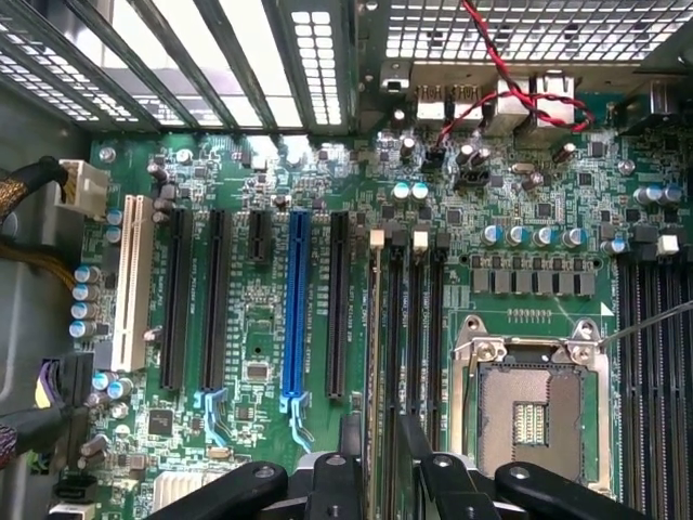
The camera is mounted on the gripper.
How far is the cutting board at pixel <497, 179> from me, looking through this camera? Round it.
cutting board not found
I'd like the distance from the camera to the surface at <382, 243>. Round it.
approx. 20 centimeters
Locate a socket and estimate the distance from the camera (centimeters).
<530, 400>, 21 centimeters
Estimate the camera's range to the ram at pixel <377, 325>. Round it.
approx. 21 centimeters
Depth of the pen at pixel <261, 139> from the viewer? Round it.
no pen visible
